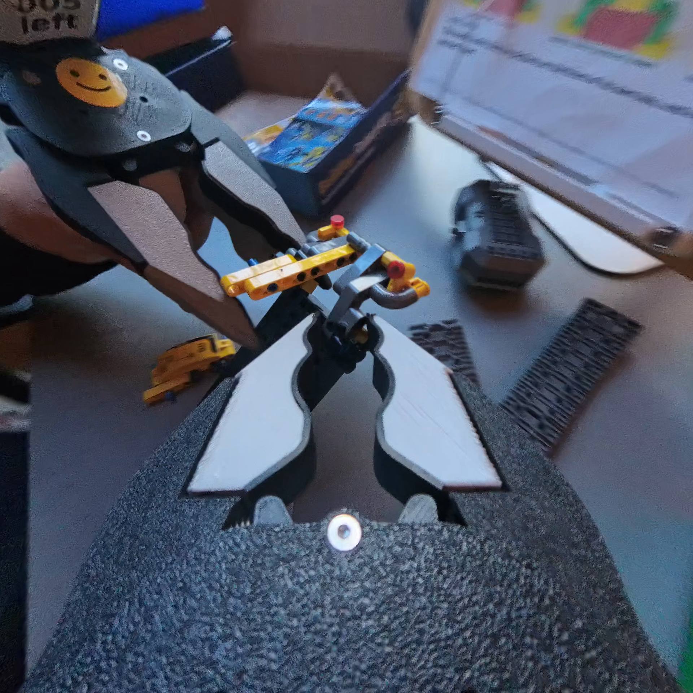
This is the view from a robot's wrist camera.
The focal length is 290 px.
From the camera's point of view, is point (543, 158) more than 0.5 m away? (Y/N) N
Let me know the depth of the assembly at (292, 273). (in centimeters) It's 14.0 cm away.
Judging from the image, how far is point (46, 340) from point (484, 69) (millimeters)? Approximately 458 mm.
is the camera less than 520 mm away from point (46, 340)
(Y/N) Y
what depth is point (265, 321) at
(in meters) Somewhere near 0.159 m.
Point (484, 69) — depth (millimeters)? Roughly 228 mm from the viewpoint.
